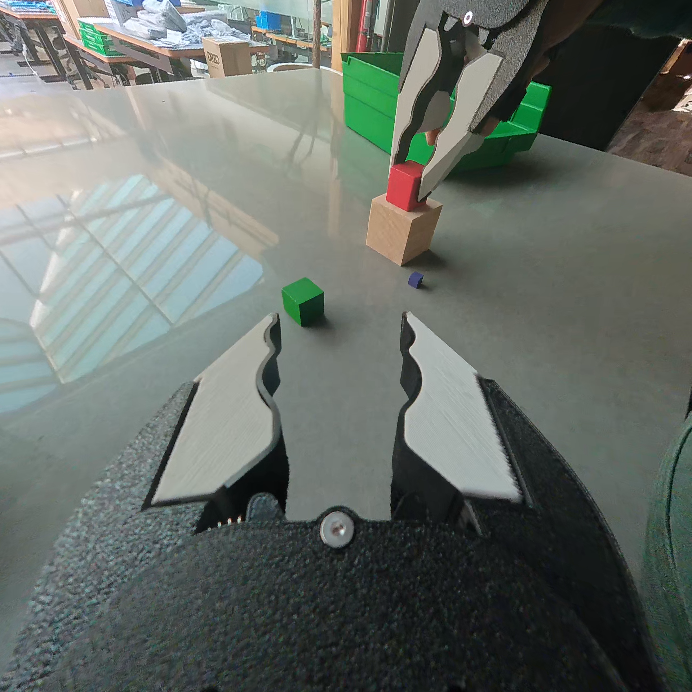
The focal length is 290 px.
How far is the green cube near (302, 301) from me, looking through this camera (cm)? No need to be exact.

Roughly 23 cm from the viewpoint.

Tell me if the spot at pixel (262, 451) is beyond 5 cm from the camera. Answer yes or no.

yes

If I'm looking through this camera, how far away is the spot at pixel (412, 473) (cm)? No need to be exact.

It's about 7 cm away.

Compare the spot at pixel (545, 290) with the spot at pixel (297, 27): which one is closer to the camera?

That would be the spot at pixel (545, 290).

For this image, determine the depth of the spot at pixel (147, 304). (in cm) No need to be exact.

25 cm from the camera.

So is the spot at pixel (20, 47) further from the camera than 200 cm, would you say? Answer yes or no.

yes

